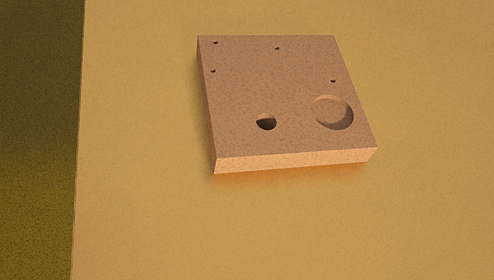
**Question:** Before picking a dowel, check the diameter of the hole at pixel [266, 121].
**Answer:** 0.02 meters

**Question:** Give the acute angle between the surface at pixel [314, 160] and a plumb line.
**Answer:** 0°

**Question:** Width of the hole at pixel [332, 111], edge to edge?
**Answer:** 0.05 meters

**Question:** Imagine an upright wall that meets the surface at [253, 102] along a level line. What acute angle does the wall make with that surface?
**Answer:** 90°

